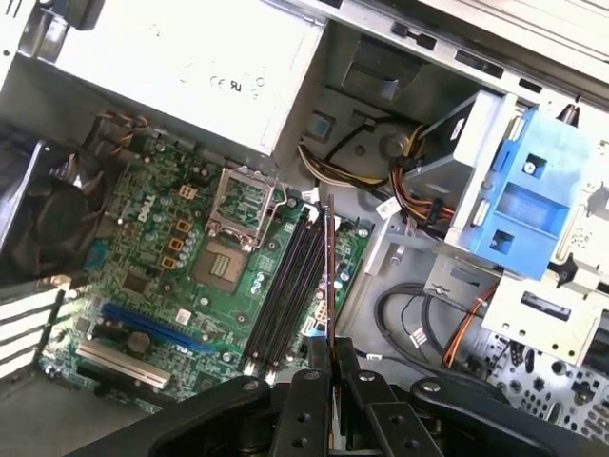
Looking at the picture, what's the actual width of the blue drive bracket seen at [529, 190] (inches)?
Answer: Roughly 1.8 in
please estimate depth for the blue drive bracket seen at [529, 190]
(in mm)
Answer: Roughly 197 mm
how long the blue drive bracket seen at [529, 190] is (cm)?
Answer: Roughly 8.1 cm
